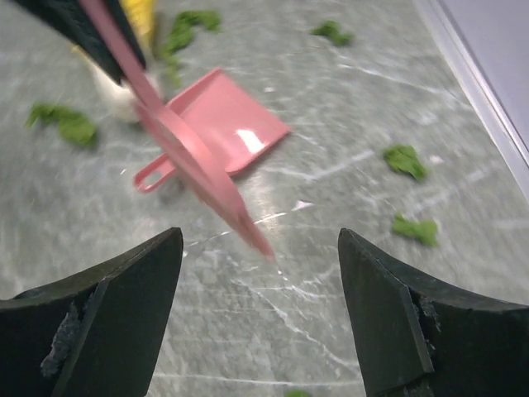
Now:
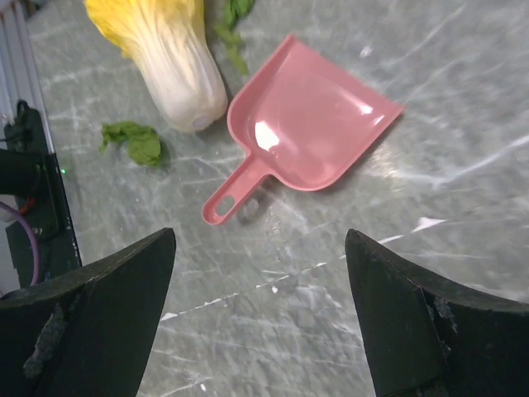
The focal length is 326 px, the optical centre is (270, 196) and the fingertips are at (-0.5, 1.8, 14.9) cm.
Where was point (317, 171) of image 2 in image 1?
[228, 163]
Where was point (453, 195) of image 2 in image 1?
[318, 187]
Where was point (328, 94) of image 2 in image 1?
[240, 113]
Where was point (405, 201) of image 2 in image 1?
[288, 189]
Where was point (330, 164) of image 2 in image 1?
[238, 159]
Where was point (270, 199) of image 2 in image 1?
[187, 182]
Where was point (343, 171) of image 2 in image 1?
[246, 165]
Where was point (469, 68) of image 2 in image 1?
[331, 111]
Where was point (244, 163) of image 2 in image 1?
[169, 152]
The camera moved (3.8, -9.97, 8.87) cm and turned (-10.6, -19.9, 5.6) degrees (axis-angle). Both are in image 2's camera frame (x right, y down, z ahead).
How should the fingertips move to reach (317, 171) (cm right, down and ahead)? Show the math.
Match in image 1: (228, 163)
Lens distortion: small
Without the rotation = (228, 163) rotated by (10.6, 19.9, -5.6) degrees = (337, 97)
Disparity in y = 97 − 171 = -74 px
Pixels from centre = 97 − 196 = -99 px
Depth = (focal length × move down − pixels from centre × move ahead) ÷ disparity = (326 × (-9.97) − (-99) × 8.87) ÷ (-74) = (-3250.22 − (-878.13)) ÷ (-74) = -2372.09 ÷ (-74) = 32.1 cm
Right of the camera = (x − centre x) × depth ÷ focal length = (317 − 270) × 32.1 ÷ 326 = 4.6 cm
Down from the camera = (y − centre y) × depth ÷ focal length = (171 − 196) × 32.1 ÷ 326 = -2.5 cm
From the fingertips = (right, down, depth) − fingertips = (4.6, -2.5, 32.1) − (-0.5, 1.8, 14.9) = (5.1, -4.3, 17.2) cm
Between the fingers? no
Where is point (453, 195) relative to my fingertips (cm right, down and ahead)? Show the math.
Match in image 1: (318, 187)
Lens distortion: small
Without the rotation = (318, 187) rotated by (10.6, 19.9, -5.6) degrees = (444, 108)
Disparity in y = 108 − 195 = -87 px
Pixels from centre = 108 − 196 = -88 px
Depth = (focal length × move down − pixels from centre × move ahead) ÷ disparity = (326 × (-9.97) − (-88) × 8.87) ÷ (-87) = (-3250.22 − (-780.56)) ÷ (-87) = -2469.66 ÷ (-87) = 28.4 cm
Right of the camera ≈ 16.1 cm
Down from the camera ≈ -0.1 cm
From the fingertips = (right, down, depth) − fingertips = (16.1, -0.1, 28.4) − (-0.5, 1.8, 14.9) = (16.6, -1.9, 13.5) cm
Between the fingers? no
